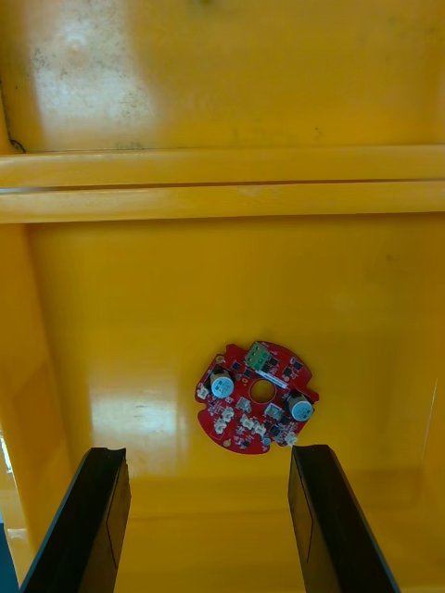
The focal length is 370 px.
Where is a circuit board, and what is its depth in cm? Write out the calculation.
Position in the image: (231, 414)
Edges: (226, 448), (284, 347)
Span in pixels = sqrt((284 - 226)^2 + (448 - 347)^2) = 116 px
True span: about 9.1 cm
Depth = focal length * true span / span in pixels = 370 * 9.1 / 116 = 29.0 cm
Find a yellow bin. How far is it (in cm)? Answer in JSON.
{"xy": [146, 195], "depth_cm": 17.6}
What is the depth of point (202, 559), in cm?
29.6
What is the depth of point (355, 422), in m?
0.297
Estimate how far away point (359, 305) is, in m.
0.265
